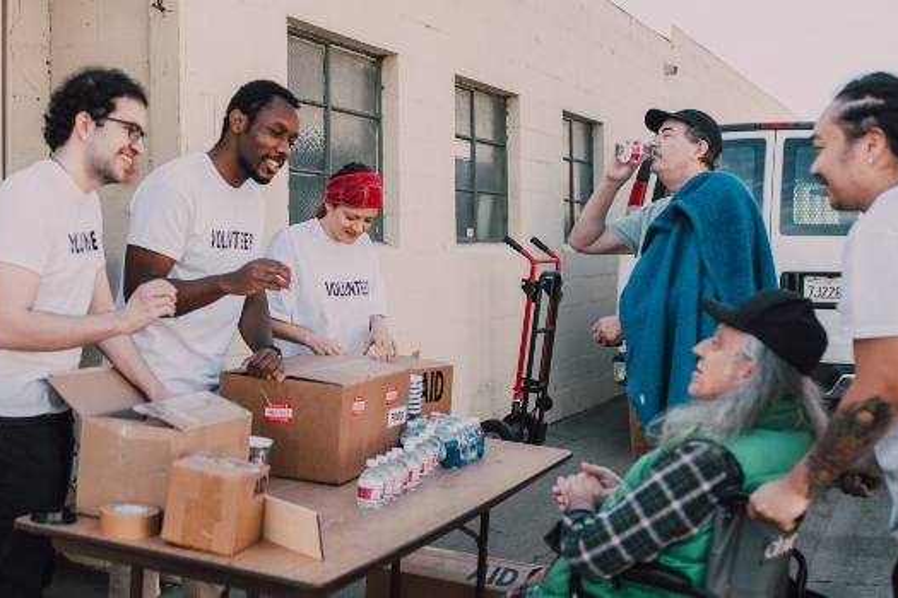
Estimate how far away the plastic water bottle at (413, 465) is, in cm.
302.0
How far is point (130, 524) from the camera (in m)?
2.334
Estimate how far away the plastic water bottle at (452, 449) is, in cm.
326.0
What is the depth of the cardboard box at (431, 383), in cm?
362.5
